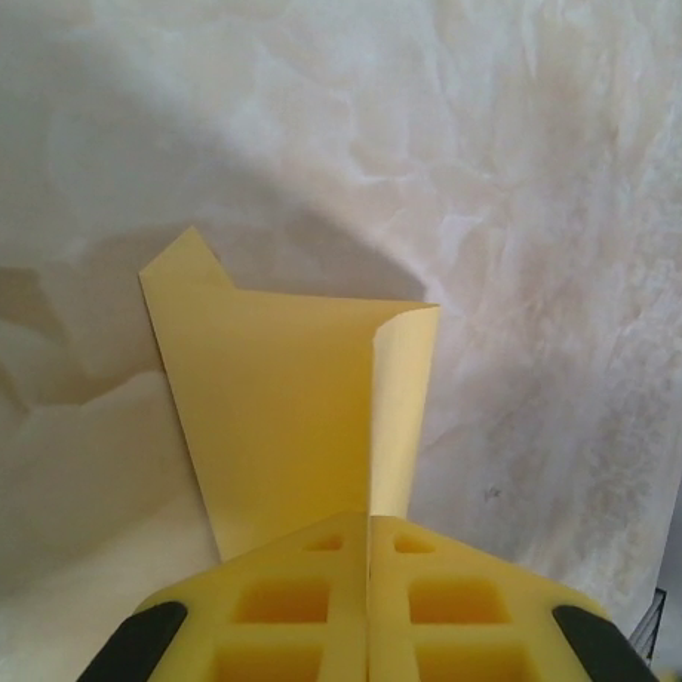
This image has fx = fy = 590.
Can you tell me how I should move the hand, sideways, vertically and forward or back, to get to the yellow paper located at (301, 392) in centimetres? Just the number. Use signs: + is left and down and forward.
(1.2, -1.7, 1.9)

